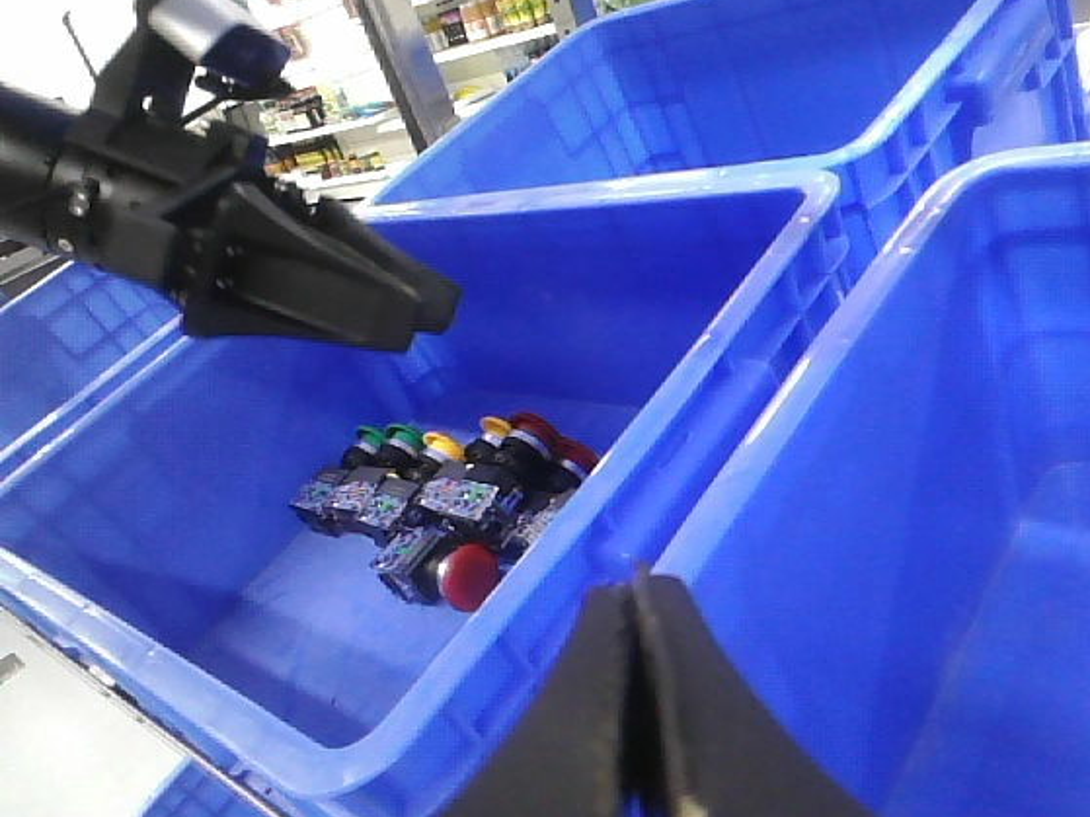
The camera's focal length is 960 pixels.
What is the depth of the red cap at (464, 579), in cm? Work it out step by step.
True size ≈ 3.7 cm
Edge pixels: (445, 599), (492, 552)
Size in pixels = √((492 - 445)² + (599 - 552)²) = 66 px
Distance = focal length · true size / size in pixels = 960 · 3.7 / 66 = 53.8 cm
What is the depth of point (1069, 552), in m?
0.418
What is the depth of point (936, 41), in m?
0.692
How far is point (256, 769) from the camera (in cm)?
28.5
